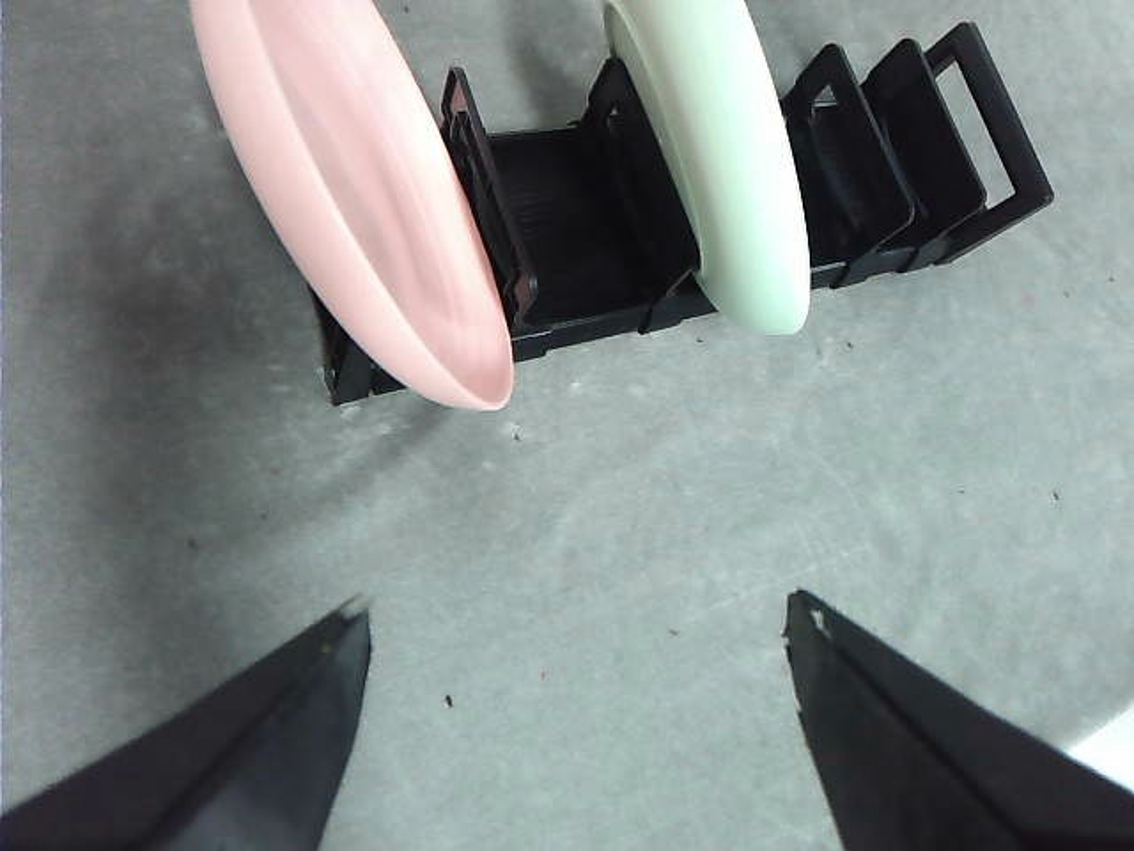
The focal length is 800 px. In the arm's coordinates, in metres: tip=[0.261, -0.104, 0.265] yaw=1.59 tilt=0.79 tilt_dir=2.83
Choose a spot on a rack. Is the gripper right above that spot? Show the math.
Rack: at (580, 217)
Going straight down, the gripper lands at: (404, 704)
Gap right in the image ≈ 0.071 m
Gap up in the image ≈ 0.242 m
Image right, in the arm's axes = (cos(yaw), sin(yaw)) = (cos(1.59), sin(1.59)) = (-0.019, 1.000)
Image up, in the arm's axes = (-sin(yaw), cos(yaw)) = (-1.000, -0.019)
Move = gap right × image right + gap up × image up = 0.071 × (-0.019, 1.000) + 0.242 × (-1.000, -0.019) = (-0.243, 0.066) m
Goal = tip + move = (0.261, -0.104) + (-0.243, 0.066) = (0.018, -0.038) m
Length of the move = √((-0.243)² + 0.066²) = 0.252 m
Lined up (within 0.02 m)? 0.252 ≥ 0.02, so no
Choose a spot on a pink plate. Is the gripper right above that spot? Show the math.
Pink plate: at (332, 128)
Going straight down, the gripper lands at: (404, 704)
Gap right in the image ≈ -0.052 m
Gap up in the image ≈ 0.198 m
Image right, in the arm's axes = (cos(yaw), sin(yaw)) = (cos(1.59), sin(1.59)) = (-0.019, 1.000)
Image up, in the arm's axes = (-sin(yaw), cos(yaw)) = (-1.000, -0.019)
Move = gap right × image right + gap up × image up = -0.052 × (-0.019, 1.000) + 0.198 × (-1.000, -0.019) = (-0.197, -0.056) m
Goal = tip + move = (0.261, -0.104) + (-0.197, -0.056) = (0.064, -0.160) m
Length of the move = √((-0.197)² + (-0.056)²) = 0.205 m
Lined up (within 0.02 m)? 0.205 ≥ 0.02, so no
